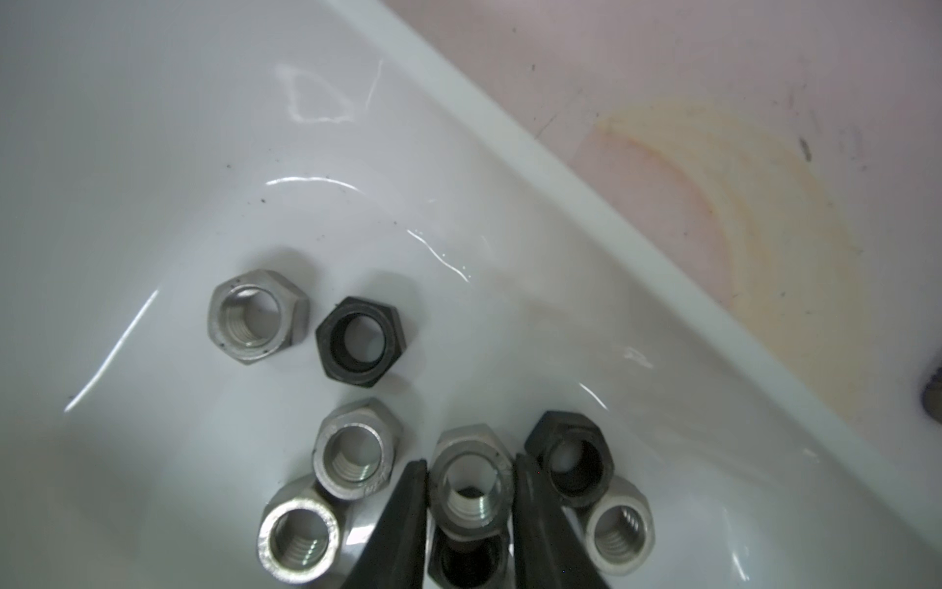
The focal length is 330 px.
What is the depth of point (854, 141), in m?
0.13
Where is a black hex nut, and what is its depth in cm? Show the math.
Pixel: (345, 369)
Opposite edges: (328, 376), (390, 306)
Span in the image = √((390 − 328)² + (376 − 306)²) = 94 px
Actual span ≈ 2.6 cm
Depth = focal length × actual span ÷ span in the image = 330 × 2.6 ÷ 94 = 9.1 cm
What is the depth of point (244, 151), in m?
0.10
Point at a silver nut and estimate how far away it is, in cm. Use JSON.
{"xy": [250, 340], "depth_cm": 10.0}
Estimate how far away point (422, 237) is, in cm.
10.9
